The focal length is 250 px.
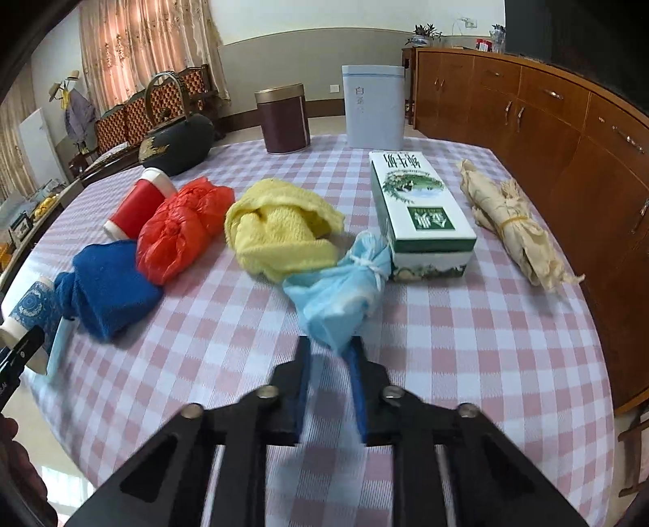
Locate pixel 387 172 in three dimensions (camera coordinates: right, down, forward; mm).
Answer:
(47, -84, 178)

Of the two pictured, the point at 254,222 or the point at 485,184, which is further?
the point at 485,184

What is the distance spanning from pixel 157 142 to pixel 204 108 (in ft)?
6.62

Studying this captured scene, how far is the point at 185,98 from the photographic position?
0.830 feet

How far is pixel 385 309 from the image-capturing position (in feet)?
0.47

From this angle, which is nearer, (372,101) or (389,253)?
(389,253)

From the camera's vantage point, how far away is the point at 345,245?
0.18 meters

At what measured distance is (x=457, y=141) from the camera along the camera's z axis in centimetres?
120.9

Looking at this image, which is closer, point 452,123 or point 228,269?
point 228,269

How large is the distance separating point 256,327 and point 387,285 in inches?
3.37

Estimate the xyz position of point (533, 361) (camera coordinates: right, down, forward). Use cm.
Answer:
(12.6, 5.0, 10.6)

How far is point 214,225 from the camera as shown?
189 millimetres

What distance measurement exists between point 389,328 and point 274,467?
0.10 meters

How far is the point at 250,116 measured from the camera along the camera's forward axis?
199.8cm

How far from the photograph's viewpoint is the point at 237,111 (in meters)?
1.94

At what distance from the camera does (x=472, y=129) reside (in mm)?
1017

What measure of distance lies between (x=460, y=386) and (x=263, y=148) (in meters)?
0.41

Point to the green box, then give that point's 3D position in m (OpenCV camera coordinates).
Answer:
[418, 215], at (0.056, -0.039, 0.142)
